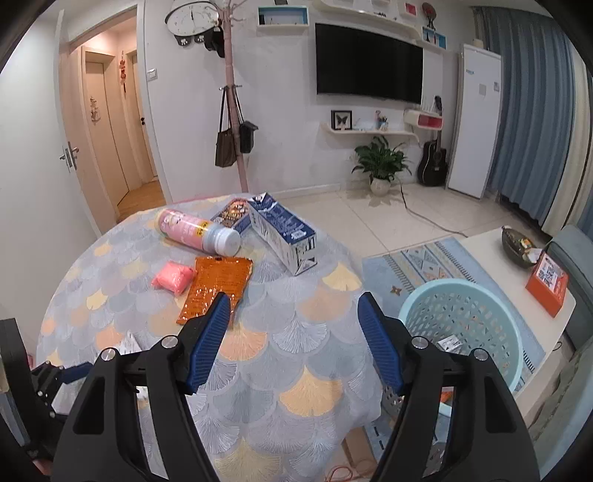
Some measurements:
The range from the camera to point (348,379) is 18.4 cm.
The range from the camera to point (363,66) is 139.3 cm.
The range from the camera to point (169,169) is 160.3 cm.
